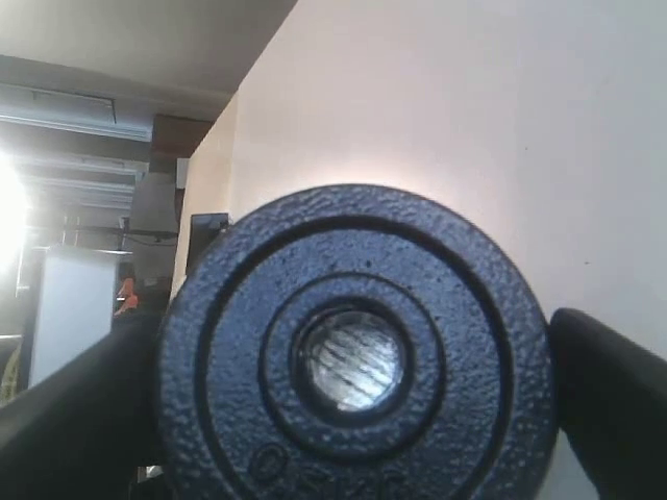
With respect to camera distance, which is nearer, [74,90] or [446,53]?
[446,53]

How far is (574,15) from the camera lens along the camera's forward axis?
0.777ft

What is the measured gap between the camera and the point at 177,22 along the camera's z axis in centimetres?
163.8

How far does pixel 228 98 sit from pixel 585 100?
240.8cm

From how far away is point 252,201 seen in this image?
0.833m

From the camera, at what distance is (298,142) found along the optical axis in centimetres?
63.6

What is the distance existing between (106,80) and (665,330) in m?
2.611

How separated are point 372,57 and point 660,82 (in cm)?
29.1

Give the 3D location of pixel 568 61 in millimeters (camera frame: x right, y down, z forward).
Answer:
(108, -76, 237)

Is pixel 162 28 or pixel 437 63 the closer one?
pixel 437 63

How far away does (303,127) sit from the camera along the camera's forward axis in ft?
2.054

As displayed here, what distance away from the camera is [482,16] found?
1.004 feet

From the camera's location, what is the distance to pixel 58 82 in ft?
8.524

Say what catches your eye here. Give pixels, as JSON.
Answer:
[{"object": "black plate", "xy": [354, 349]}]

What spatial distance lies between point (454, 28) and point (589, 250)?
184 mm

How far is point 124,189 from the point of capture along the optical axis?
5084 millimetres

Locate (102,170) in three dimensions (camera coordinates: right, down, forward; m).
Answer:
(-2.204, -0.556, 4.971)

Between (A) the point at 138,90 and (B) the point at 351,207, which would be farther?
(A) the point at 138,90
